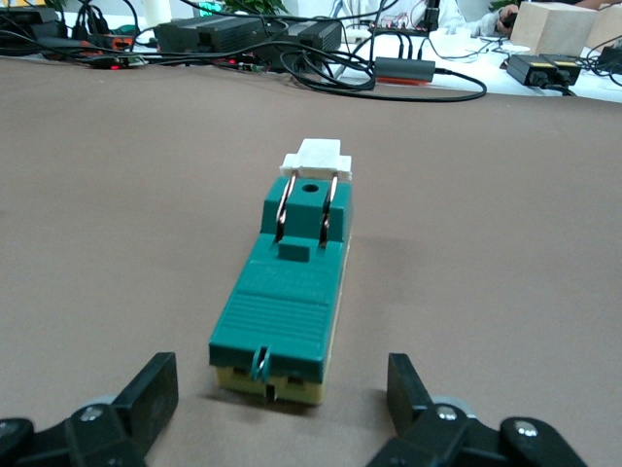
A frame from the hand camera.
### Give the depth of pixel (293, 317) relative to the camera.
I'd estimate 0.146 metres.

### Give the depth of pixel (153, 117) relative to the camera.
I'd estimate 0.420 metres.

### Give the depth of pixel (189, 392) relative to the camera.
I'd estimate 0.152 metres.

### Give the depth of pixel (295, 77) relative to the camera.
I'd estimate 0.537 metres.

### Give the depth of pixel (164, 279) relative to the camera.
I'd estimate 0.206 metres.

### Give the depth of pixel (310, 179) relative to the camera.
I'd estimate 0.206 metres.

